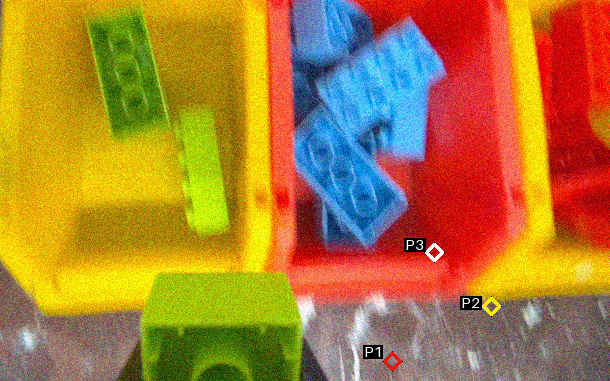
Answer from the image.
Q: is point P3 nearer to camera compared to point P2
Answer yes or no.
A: yes
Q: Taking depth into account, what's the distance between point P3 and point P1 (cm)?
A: Around 8 cm.
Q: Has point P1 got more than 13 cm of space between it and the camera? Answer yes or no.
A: yes
